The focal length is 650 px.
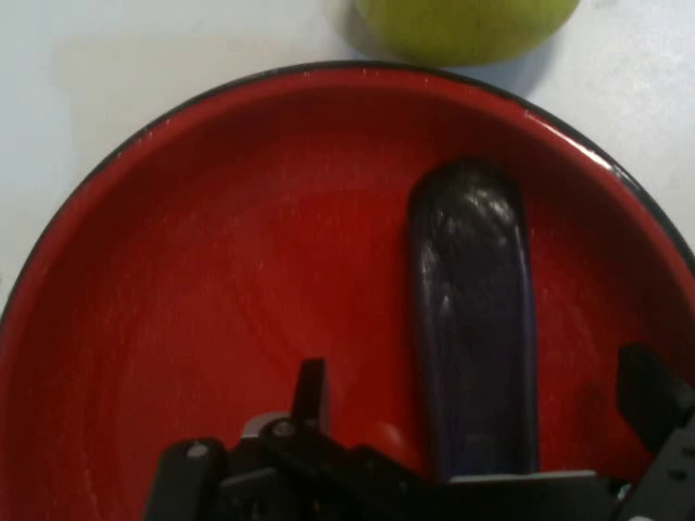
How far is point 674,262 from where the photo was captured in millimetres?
189

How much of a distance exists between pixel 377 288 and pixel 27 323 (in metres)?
0.121

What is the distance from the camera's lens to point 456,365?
0.201 metres

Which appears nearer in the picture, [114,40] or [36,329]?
[36,329]

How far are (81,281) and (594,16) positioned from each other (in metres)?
0.207

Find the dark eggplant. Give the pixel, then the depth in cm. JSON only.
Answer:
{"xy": [472, 315], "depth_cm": 20.1}

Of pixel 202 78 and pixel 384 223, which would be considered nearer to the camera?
pixel 384 223

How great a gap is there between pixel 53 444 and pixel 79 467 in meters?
0.013

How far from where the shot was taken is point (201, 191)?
24.5 centimetres

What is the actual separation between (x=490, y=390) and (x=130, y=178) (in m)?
0.140

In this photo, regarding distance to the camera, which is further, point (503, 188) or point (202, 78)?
point (202, 78)

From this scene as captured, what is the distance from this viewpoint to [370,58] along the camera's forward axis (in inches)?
9.87

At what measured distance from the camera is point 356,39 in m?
0.252

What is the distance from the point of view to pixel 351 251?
0.791 feet

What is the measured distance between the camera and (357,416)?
235 millimetres

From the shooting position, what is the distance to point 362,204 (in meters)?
0.242

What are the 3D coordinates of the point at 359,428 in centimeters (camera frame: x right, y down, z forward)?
(0.4, 6.0, 23.4)

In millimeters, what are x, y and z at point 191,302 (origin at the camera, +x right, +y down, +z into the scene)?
(-59, 16, 249)
